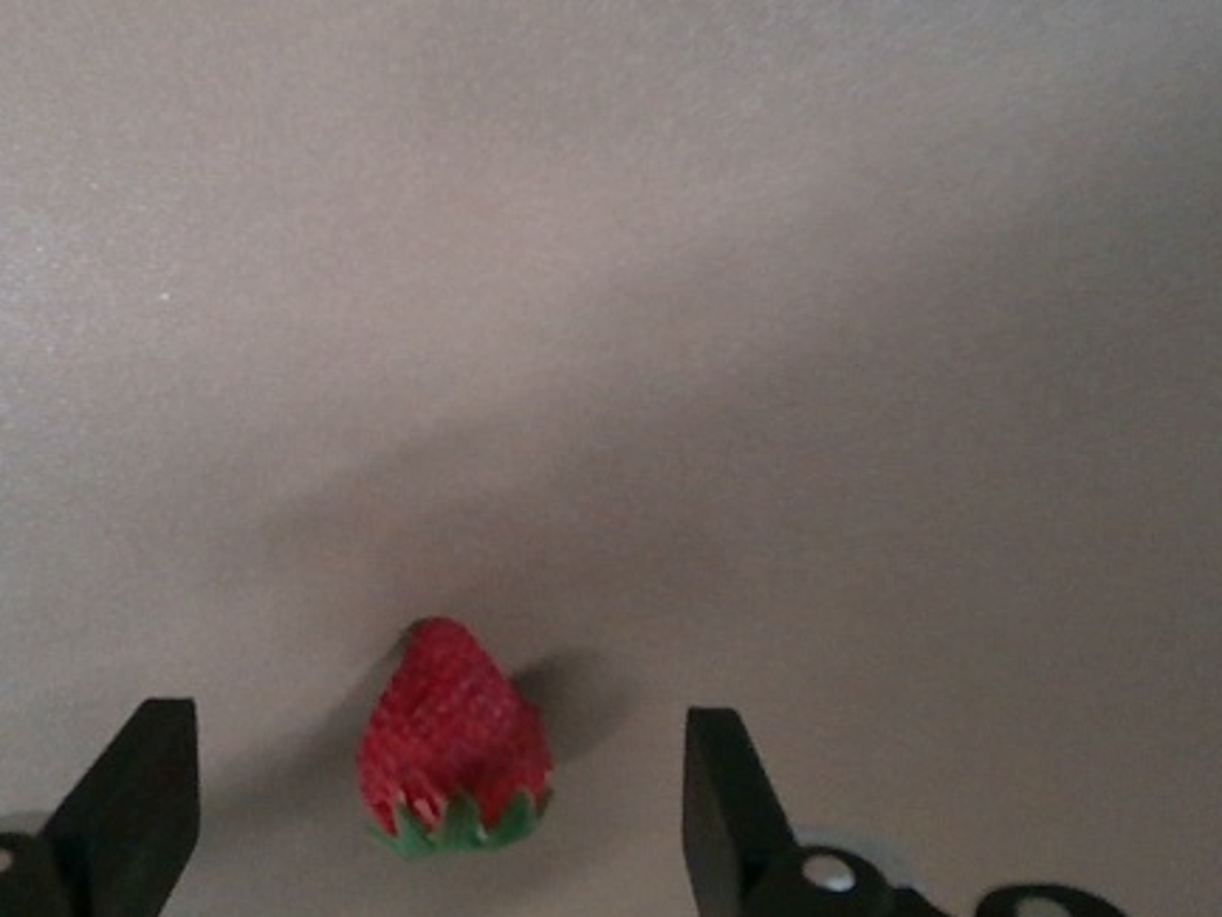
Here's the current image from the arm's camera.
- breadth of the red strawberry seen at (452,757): 3 cm
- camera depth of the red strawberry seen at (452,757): 17 cm
